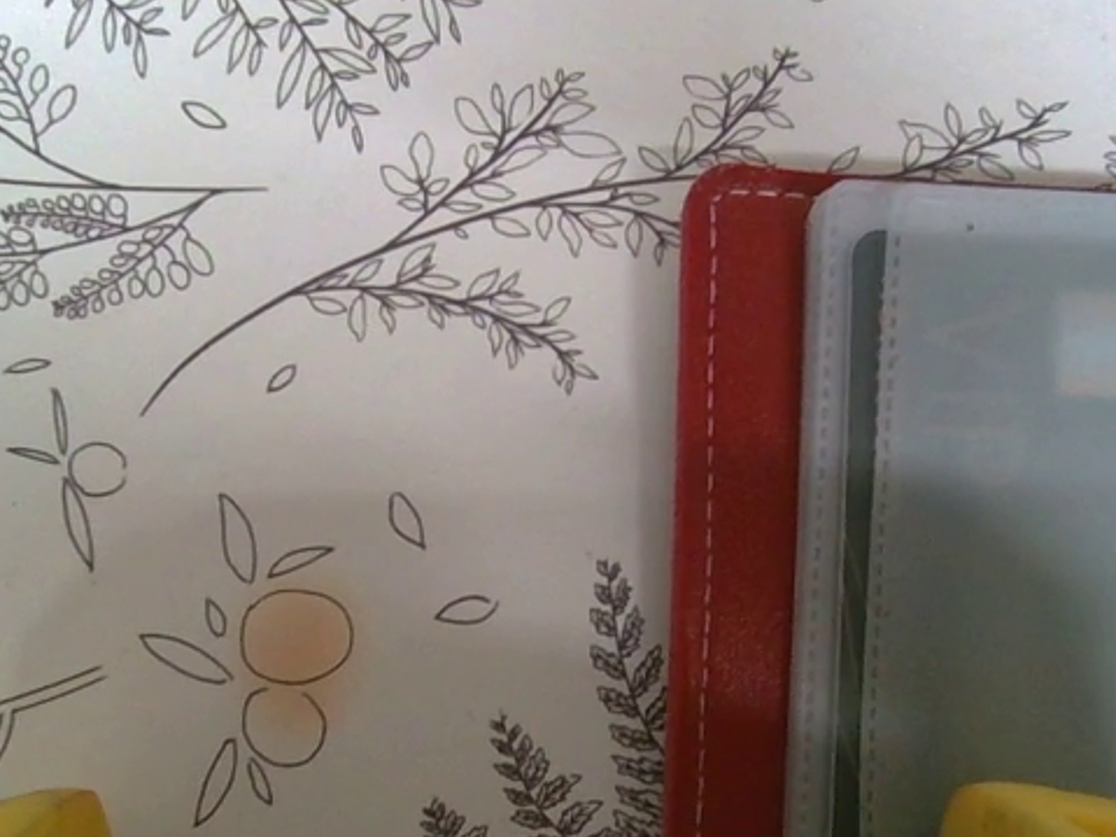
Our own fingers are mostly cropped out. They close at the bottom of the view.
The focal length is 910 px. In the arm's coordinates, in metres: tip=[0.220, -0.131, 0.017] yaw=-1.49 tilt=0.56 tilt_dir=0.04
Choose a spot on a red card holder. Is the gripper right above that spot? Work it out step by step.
Red card holder: at (749, 210)
Where the gripper would land: (556, 808)
Error right in the image ≈ 0.022 m
Error up in the image ≈ 0.066 m
Image right, in the arm's axes = (cos(yaw), sin(yaw)) = (cos(-1.49), sin(-1.49)) = (0.081, -0.997)
Image up, in the arm's axes = (-sin(yaw), cos(yaw)) = (0.997, 0.081)
Move = error right × image right + error up × image up = 0.022 × (0.081, -0.997) + 0.066 × (0.997, 0.081) = (0.068, -0.017) m
New position = tip + move = (0.220, -0.131) + (0.068, -0.017) = (0.288, -0.148) m
Length of the move = √(0.068² + (-0.017)²) = 0.070 m
Lined up (within 0.02 m)? 0.070 ≥ 0.02, so no
